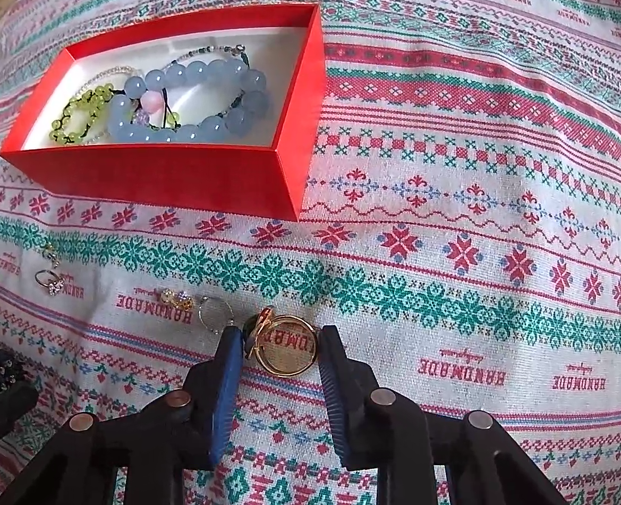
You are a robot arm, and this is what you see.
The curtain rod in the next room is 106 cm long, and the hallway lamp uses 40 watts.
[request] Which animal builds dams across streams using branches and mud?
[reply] The beaver
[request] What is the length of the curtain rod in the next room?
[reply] The curtain rod is 106 cm long.
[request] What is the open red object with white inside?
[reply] A box
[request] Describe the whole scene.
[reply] A black two-fingered gripper is positioned around a gold-colored ring on a patterned cloth in red, green, blue and white. Several other small pieces of jewelry lie to the left. Behind them, an open container holds beaded bracelets.
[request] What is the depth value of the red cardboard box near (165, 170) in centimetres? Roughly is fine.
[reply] 12 cm
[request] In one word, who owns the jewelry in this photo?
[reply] Unknown
